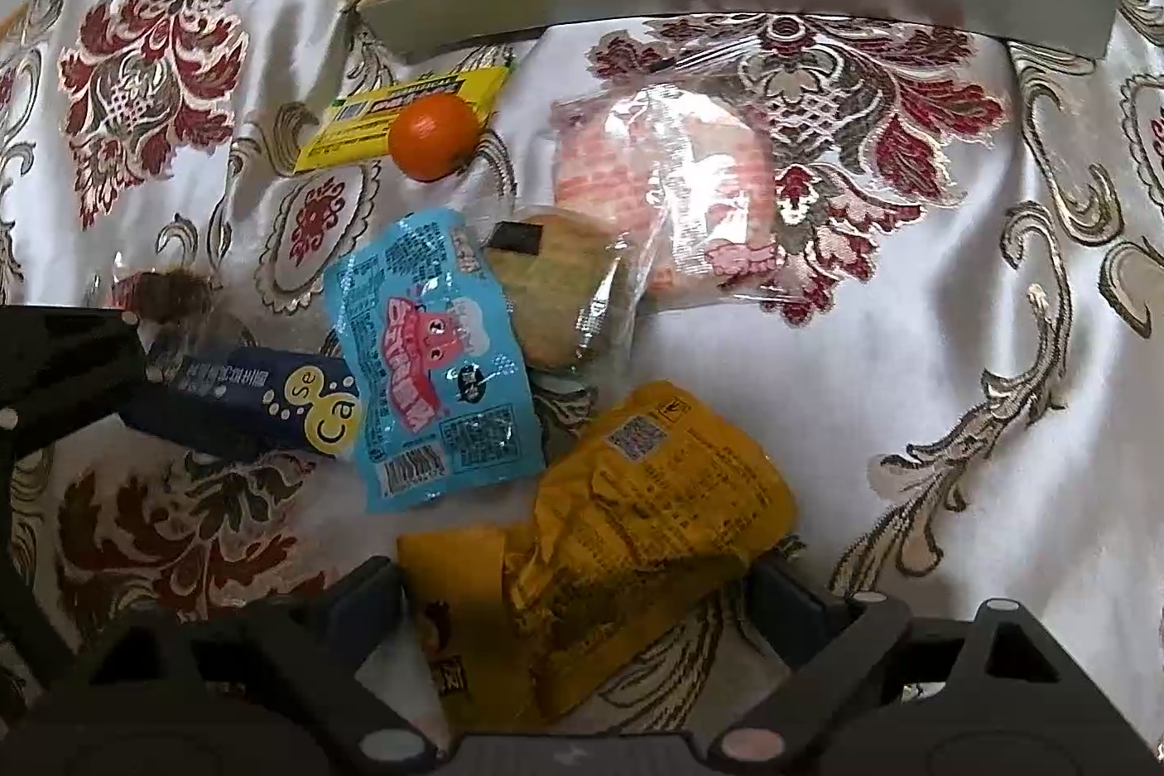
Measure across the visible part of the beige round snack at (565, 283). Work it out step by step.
True size ≈ 3.6 cm
Endpoints: (510, 305), (620, 262)
Size in pixels = sqrt((620 - 510)^2 + (305 - 262)^2) = 118 px
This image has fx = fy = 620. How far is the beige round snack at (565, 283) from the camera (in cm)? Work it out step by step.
Distance from the camera = focal length * true size / size in pixels = 620 * 3.6 / 118 = 18.9 cm
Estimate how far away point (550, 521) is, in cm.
12.9
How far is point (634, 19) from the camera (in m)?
0.224
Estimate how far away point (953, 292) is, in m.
0.164
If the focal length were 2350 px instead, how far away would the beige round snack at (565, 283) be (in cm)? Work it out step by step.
Distance from the camera = focal length * true size / size in pixels = 2350 * 3.6 / 118 = 71.7 cm
